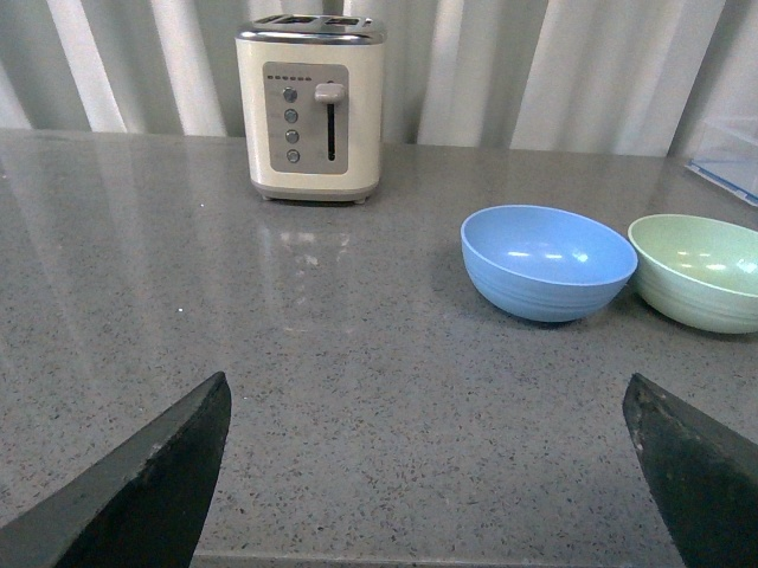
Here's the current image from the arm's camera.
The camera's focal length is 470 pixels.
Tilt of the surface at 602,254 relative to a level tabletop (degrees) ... 72
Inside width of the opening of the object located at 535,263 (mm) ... 128
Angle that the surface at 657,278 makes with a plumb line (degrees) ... 16
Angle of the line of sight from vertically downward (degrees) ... 59
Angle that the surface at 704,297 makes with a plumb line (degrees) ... 14
